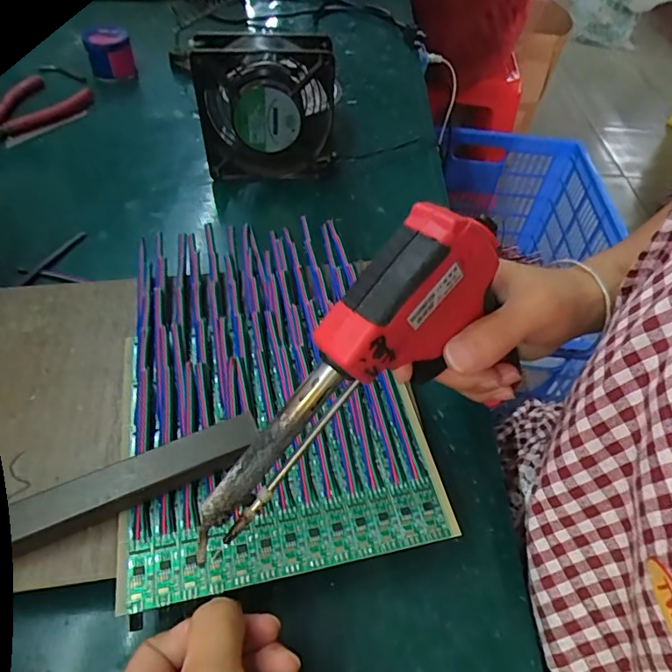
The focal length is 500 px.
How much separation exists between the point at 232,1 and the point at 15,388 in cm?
58.3

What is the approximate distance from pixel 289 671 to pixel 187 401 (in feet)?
0.486

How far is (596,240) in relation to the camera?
105.5cm

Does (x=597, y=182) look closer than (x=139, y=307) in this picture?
No

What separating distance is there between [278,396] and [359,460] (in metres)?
0.062

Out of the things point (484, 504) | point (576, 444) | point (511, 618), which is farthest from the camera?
point (484, 504)

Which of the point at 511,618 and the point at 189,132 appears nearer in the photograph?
the point at 511,618

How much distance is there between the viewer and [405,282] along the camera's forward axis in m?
0.204

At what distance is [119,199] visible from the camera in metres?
0.460

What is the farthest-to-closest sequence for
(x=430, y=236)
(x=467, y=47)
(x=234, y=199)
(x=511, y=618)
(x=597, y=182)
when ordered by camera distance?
1. (x=467, y=47)
2. (x=597, y=182)
3. (x=234, y=199)
4. (x=511, y=618)
5. (x=430, y=236)

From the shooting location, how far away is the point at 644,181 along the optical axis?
2142mm

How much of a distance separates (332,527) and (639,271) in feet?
0.653

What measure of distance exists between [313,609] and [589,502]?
0.477ft

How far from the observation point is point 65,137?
515mm

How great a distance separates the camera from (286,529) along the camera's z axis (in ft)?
0.823

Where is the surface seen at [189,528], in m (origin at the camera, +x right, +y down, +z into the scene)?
(-0.073, 0.096, 0.249)

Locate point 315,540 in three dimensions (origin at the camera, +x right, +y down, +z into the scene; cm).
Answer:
(-1.0, 10.1, 24.8)

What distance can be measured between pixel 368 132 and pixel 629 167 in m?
1.800

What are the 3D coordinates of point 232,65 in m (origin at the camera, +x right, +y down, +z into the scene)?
(-0.087, -0.227, 0.421)

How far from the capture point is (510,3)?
1.120 metres

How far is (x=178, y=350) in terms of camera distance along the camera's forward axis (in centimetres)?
30.9

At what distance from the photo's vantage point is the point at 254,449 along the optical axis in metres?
0.215

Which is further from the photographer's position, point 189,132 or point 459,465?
point 189,132
